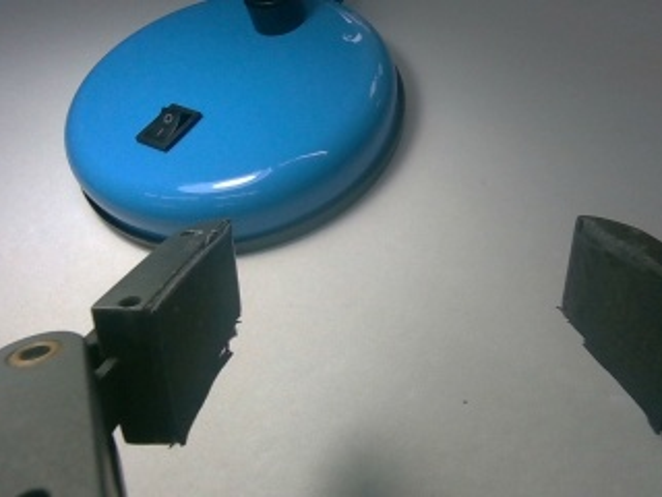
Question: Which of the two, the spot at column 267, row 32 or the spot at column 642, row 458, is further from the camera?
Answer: The spot at column 267, row 32

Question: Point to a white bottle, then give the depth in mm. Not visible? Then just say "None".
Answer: None

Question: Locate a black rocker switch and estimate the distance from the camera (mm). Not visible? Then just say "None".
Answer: column 168, row 127, 172mm

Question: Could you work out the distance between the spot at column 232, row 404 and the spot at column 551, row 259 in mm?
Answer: 112mm

